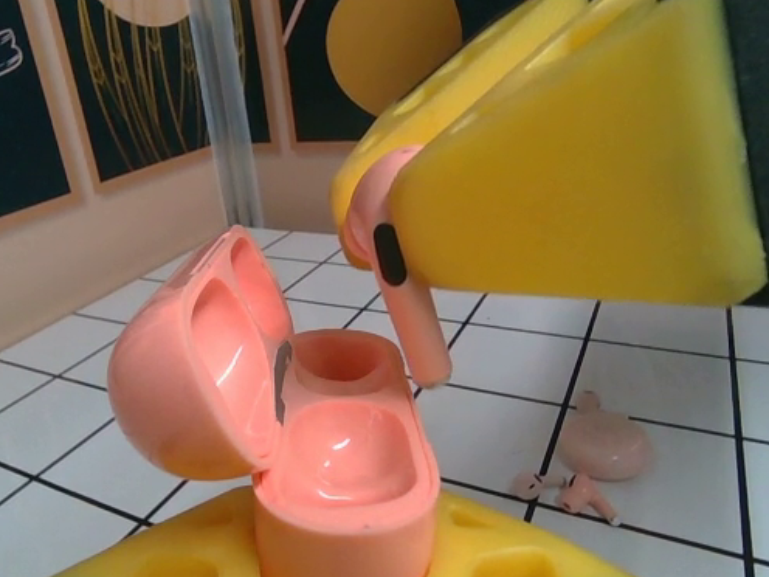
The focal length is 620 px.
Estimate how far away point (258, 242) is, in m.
0.81
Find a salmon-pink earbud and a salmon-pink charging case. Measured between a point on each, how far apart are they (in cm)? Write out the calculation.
Salmon-pink earbud: pixel (368, 230), depth ≈ 8.3 cm
Salmon-pink charging case: pixel (241, 396), depth ≈ 7.1 cm
Difference across the image ≈ 2.6 cm
Depth difference = 8.3 - 7.1 = 1.2 cm
Straight-line distance = √(difference across the image² + depth difference²) = √(2.6² + 1.2²) = 2.9 cm
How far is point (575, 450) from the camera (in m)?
0.36
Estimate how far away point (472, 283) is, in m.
0.07
